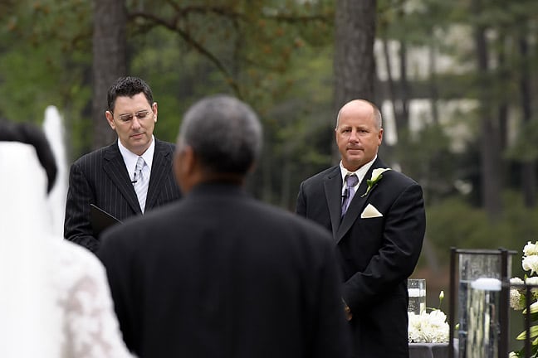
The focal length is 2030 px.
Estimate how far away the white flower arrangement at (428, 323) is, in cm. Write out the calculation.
Opposite edges: (408, 325), (448, 325)
Physical span ≈ 27.9 cm
Apparent span = 448 - 408 = 40 px
Depth = focal length * physical span / apparent span = 2030 * 27.9 / 40 = 1415.9 cm
